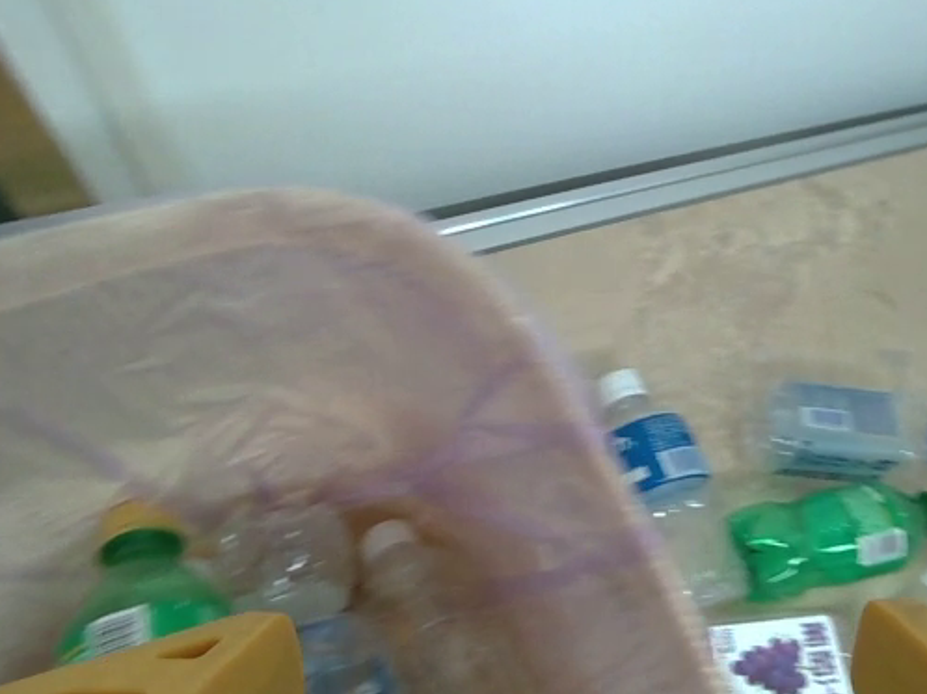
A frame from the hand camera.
**If the gripper were directly over the green bottle located at (846, 534) but should be over the white cap located at (391, 534), which way should it shift to correct the error, left or right?**
left

**If you extend the line from the white cap located at (391, 534) through the green bottle located at (846, 534) beyond the green bottle located at (846, 534), does it keep heading left or right horizontally?**
right

